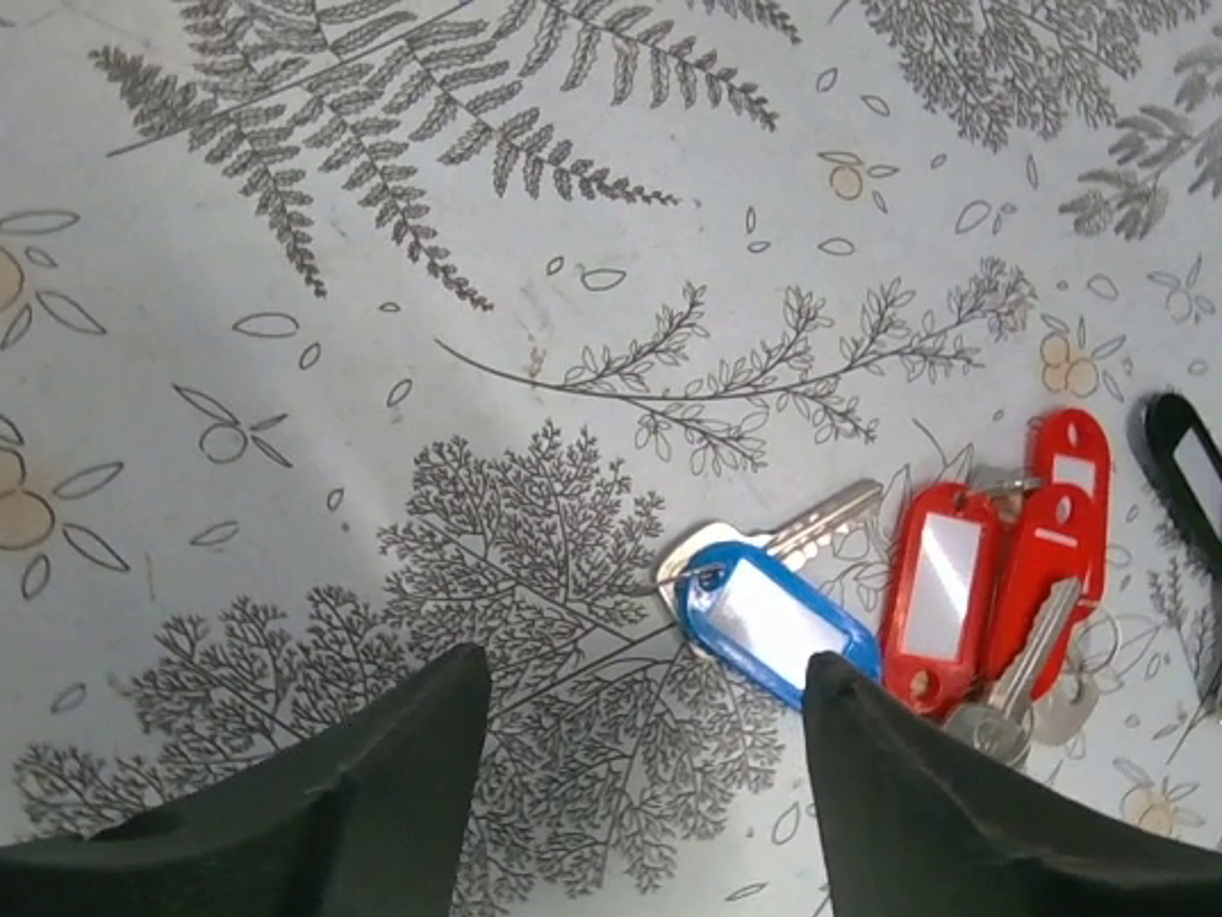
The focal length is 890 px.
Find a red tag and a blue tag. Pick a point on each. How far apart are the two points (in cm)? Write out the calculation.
Red tag: pixel (1072, 453), depth: about 19.7 cm
Blue tag: pixel (749, 608), depth: about 17.1 cm
Difference across the image: about 8.2 cm
Depth difference = 19.7 - 17.1 = 2.6 cm
Total distance = sqrt(difference across the image^2 + depth difference^2) = sqrt(8.2^2 + 2.6^2) = 8.6 cm
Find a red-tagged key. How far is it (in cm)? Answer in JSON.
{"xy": [947, 558], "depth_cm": 18.5}
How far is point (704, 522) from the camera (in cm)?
17.1
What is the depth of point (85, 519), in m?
0.14
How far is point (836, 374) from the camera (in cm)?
18.2
